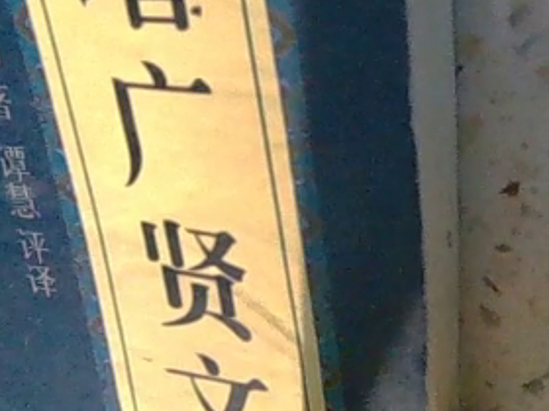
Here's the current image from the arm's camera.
Is the separation between point (202, 63) and the camera under 5 cm?
No.

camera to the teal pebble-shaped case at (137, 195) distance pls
I don't see the teal pebble-shaped case anywhere in the frame.

What's the depth of the yellow title label at (153, 136) in this frame?
8.2 cm or so.

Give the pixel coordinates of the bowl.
I can't answer that: there isn't a bowl in the photo.

